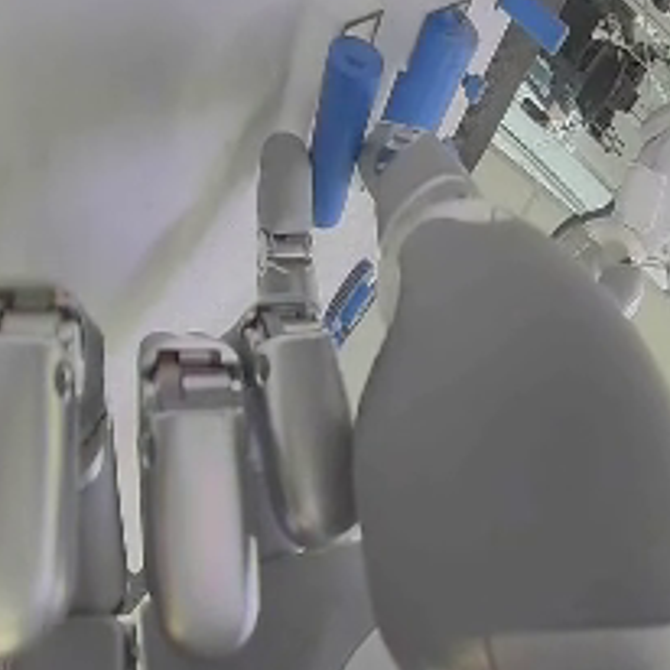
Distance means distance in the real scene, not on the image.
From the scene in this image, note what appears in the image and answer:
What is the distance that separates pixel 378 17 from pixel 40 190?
9.4cm

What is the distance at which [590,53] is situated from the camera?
140.6cm

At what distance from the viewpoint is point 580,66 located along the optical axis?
4.769 ft

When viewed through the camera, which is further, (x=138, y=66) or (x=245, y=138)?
(x=245, y=138)

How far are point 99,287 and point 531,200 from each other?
4.221ft

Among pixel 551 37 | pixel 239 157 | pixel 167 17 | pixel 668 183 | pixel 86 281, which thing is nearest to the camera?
pixel 167 17

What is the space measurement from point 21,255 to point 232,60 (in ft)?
0.193

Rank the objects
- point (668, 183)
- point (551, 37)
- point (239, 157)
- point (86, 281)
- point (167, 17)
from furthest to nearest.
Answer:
point (668, 183)
point (551, 37)
point (239, 157)
point (86, 281)
point (167, 17)

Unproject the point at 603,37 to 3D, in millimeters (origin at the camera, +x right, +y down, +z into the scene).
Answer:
(1055, -929, 1348)

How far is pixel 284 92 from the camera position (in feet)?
0.390

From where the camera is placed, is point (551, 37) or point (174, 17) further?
point (551, 37)

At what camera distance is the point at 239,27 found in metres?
0.088

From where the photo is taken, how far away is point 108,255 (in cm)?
10.0

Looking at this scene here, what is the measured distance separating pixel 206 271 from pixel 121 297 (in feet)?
0.120

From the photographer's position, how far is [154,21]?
7.0 centimetres

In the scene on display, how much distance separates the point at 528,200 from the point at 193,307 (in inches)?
48.68

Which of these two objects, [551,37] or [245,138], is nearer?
[245,138]

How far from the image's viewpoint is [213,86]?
9.4 centimetres

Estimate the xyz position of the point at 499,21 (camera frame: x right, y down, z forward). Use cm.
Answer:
(11.4, -17.6, 26.0)

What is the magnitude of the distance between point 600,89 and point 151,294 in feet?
6.196

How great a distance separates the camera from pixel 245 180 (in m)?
0.131

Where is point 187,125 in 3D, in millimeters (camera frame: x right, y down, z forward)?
(-36, -39, 95)

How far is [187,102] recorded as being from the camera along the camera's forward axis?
3.57 inches
